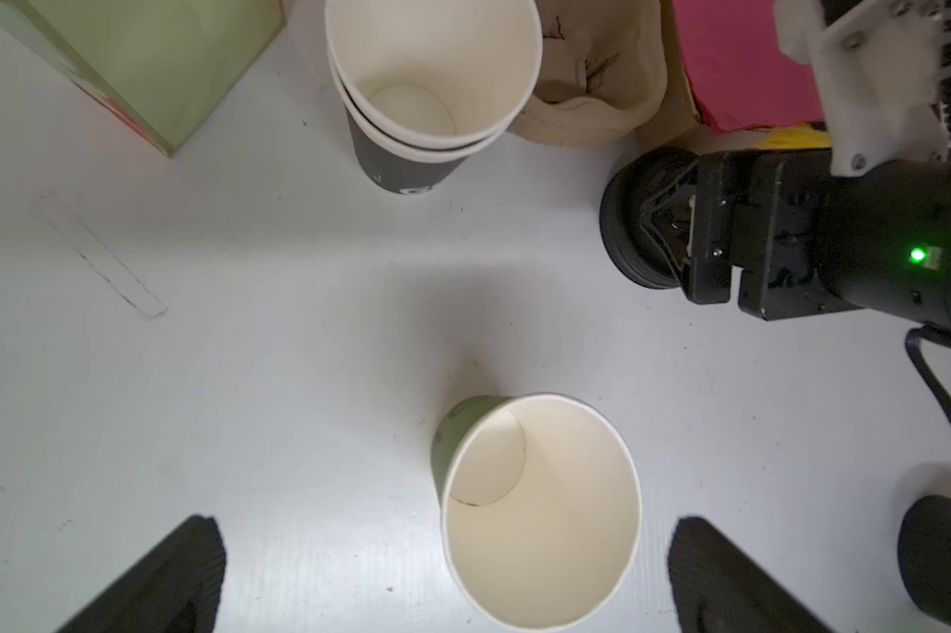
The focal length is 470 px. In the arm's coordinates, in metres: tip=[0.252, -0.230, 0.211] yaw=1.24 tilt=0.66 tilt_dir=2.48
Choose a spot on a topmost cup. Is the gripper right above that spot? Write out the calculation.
Topmost cup: at (429, 6)
Going straight down, the gripper lands at: (366, 421)
Gap right in the image: about 0.013 m
Gap up in the image: about 0.174 m
Image right, in the arm's axes = (cos(yaw), sin(yaw)) = (cos(1.24), sin(1.24)) = (0.325, 0.946)
Image up, in the arm's axes = (-sin(yaw), cos(yaw)) = (-0.946, 0.325)
Move = gap right * image right + gap up * image up = 0.013 * (0.325, 0.946) + 0.174 * (-0.946, 0.325) = (-0.160, 0.069) m
Target = tip + move = (0.252, -0.230) + (-0.160, 0.069) = (0.092, -0.161) m
Length of the move = sqrt((-0.160)^2 + 0.069^2) = 0.174 m
Lined up (within 0.02 m)? 0.174 >= 0.02, so no
